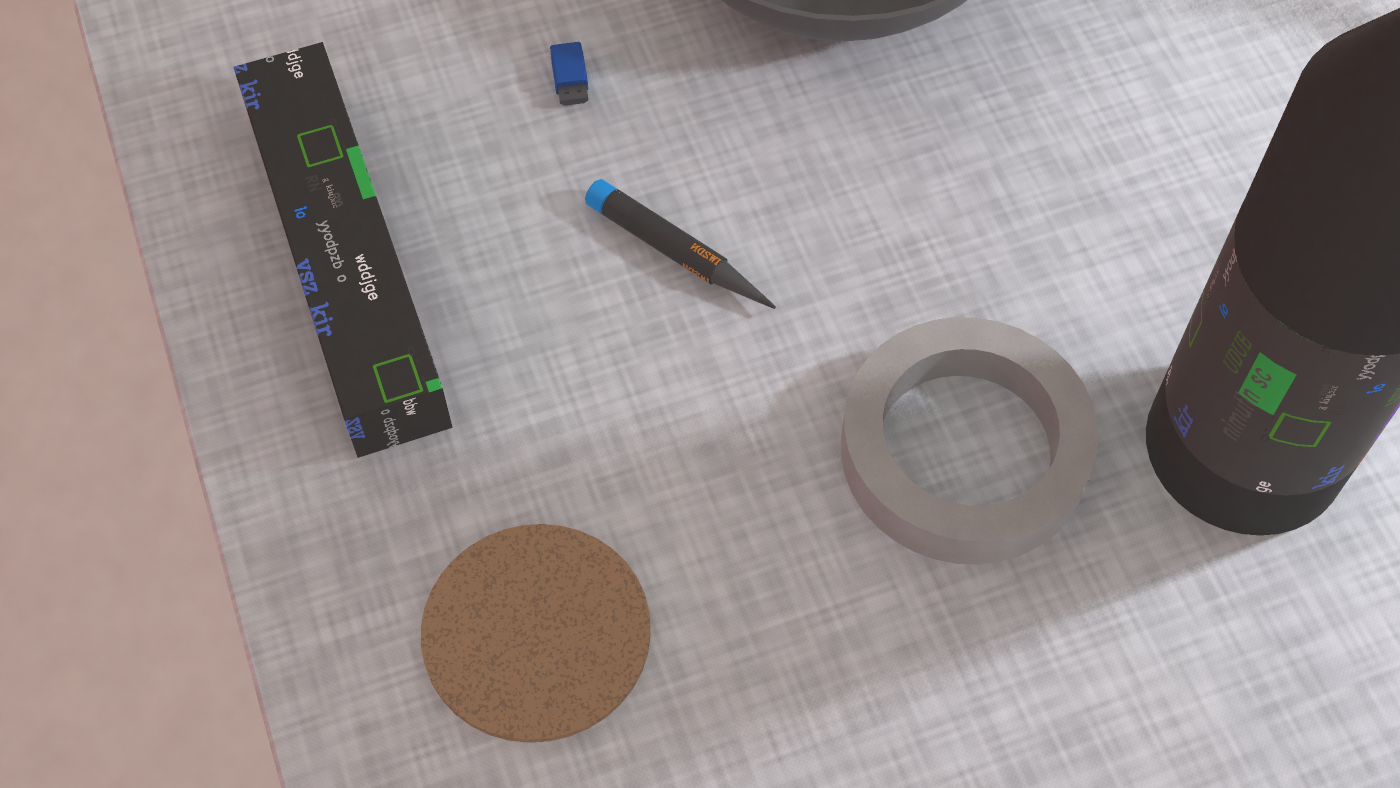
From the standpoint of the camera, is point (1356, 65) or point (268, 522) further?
point (268, 522)

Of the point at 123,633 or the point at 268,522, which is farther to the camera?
the point at 123,633

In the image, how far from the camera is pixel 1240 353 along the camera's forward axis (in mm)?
701

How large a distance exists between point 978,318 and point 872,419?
2.79 inches

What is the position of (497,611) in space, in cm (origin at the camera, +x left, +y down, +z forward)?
(8.5, 9.1, 77.6)

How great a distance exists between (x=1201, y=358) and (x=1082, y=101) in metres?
0.220

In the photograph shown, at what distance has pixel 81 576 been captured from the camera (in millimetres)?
1747

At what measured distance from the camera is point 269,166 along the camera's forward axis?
845mm

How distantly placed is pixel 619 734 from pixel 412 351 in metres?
0.186

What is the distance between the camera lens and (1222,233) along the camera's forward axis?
2.864 ft

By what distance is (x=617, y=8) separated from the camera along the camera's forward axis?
93.8 cm

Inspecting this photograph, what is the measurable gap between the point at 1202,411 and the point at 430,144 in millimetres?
387

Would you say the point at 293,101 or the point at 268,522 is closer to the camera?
the point at 268,522

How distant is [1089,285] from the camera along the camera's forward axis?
0.859m

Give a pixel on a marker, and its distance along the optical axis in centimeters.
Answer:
(669,240), 85.5 centimeters

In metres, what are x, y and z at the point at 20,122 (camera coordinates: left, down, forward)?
(0.734, -0.293, 2.003)

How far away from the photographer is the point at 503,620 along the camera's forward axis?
30.48 inches

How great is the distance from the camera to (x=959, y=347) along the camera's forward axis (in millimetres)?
815
